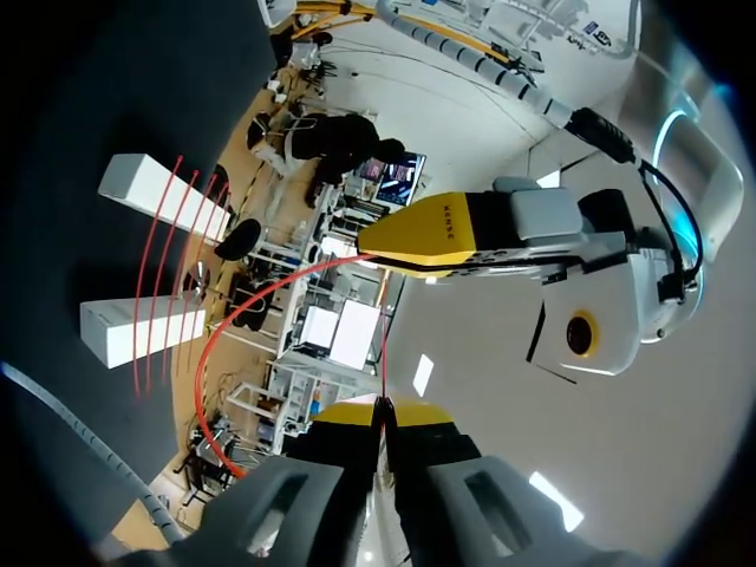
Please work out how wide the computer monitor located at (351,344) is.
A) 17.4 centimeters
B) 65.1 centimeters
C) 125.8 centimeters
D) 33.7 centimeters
D

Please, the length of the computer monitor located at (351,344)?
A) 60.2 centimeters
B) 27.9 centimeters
A

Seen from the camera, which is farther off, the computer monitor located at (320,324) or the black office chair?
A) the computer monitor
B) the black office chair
A

